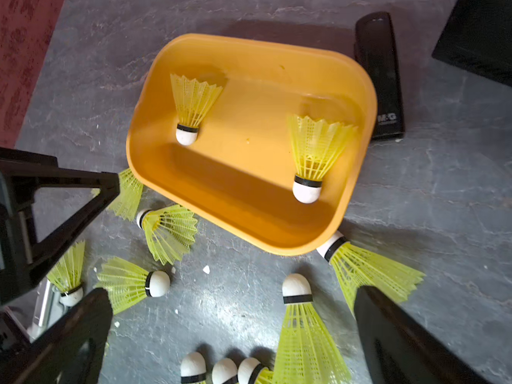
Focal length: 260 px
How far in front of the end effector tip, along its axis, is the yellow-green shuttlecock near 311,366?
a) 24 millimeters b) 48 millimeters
b

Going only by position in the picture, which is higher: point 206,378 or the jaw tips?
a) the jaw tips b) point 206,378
a

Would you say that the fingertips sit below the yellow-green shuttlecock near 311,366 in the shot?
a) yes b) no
b

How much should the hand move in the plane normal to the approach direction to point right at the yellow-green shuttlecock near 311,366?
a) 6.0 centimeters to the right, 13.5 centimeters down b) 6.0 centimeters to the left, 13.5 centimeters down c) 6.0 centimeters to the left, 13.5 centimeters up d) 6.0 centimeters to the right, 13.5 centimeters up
a

